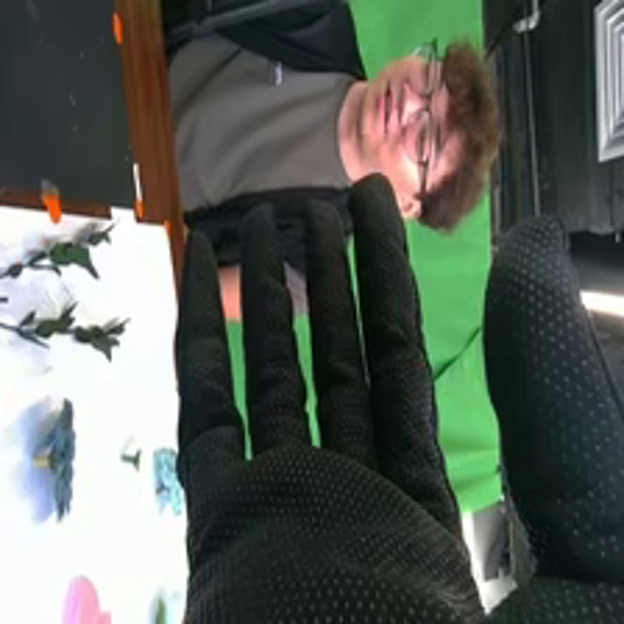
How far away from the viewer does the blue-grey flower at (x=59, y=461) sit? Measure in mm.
212
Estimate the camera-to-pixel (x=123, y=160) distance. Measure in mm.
339
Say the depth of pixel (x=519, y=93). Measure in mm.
2369
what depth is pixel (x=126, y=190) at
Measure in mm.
338
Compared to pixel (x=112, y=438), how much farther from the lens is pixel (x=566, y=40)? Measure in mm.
1696
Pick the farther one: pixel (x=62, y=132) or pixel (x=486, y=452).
pixel (x=486, y=452)
